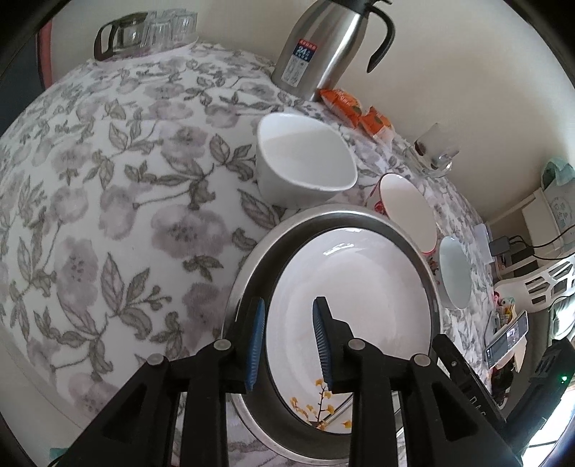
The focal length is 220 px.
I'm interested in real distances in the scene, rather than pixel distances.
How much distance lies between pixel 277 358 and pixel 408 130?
600 mm

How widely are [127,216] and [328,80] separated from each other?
39.1cm

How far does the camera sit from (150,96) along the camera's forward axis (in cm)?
23.4

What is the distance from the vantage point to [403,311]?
20.1cm

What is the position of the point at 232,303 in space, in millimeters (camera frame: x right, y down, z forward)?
(-34, 35, 132)

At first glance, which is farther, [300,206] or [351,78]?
[351,78]

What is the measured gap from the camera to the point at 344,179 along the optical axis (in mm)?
222

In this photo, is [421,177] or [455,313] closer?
[455,313]

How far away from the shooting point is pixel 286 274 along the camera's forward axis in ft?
0.511

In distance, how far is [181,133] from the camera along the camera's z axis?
0.231 m

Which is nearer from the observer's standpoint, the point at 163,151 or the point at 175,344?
the point at 175,344

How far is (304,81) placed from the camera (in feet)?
1.039

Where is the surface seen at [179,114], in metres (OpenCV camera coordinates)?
(-0.149, -0.186, 0.241)

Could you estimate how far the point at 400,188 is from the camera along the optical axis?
274 mm

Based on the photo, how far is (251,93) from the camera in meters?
0.308

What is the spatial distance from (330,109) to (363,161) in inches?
5.48

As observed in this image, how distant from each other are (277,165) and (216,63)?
0.311 metres

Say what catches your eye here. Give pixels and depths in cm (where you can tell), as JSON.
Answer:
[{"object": "pale blue bowl", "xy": [454, 272], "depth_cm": 28.9}, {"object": "steel dish", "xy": [251, 262], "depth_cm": 14.4}, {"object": "white plate", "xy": [352, 298], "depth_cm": 19.2}, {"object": "small white bowl", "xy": [306, 161], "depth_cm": 27.8}, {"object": "red-rimmed bowl", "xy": [406, 212]}, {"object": "steel thermos", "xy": [319, 47]}]
